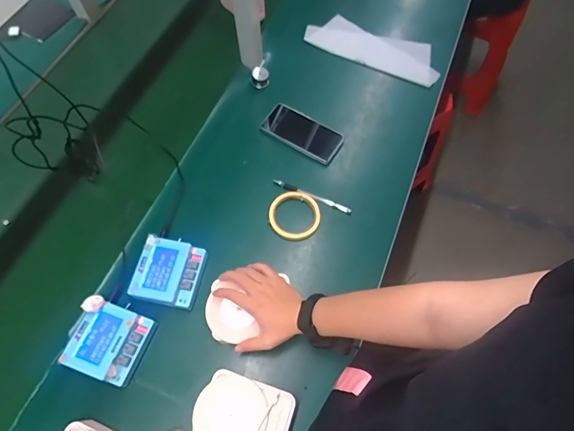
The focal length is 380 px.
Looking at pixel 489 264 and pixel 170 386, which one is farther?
pixel 489 264

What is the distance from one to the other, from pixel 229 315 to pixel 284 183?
278 mm

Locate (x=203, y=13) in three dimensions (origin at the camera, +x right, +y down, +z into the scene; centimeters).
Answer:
(-21.5, -52.1, 98.5)

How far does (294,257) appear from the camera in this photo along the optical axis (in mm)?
678

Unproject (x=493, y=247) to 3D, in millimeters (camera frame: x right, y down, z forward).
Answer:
(851, 131, 1536)

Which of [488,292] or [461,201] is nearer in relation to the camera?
[488,292]

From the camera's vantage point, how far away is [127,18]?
98.1 centimetres

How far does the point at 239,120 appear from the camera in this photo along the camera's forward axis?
0.802m

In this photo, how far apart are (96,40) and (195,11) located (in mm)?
267

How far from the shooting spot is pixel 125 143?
2.505ft

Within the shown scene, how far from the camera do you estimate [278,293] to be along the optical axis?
580mm

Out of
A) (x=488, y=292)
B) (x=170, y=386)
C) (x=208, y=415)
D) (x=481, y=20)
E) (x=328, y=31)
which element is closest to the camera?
(x=488, y=292)

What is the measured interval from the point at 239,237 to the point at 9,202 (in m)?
0.513

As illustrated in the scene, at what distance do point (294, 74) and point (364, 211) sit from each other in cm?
36.3

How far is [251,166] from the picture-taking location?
75.9cm

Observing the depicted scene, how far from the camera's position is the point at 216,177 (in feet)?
2.431

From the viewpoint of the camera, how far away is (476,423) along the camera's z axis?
8.58 inches

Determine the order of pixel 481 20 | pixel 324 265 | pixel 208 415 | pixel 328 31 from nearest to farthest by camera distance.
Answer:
1. pixel 208 415
2. pixel 324 265
3. pixel 328 31
4. pixel 481 20

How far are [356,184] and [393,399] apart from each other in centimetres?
48.6

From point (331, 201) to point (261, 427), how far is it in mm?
391

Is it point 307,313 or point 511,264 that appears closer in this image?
point 307,313

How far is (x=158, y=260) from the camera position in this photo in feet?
2.069

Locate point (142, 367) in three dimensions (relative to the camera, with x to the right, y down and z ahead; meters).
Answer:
(-0.226, 0.238, 0.600)
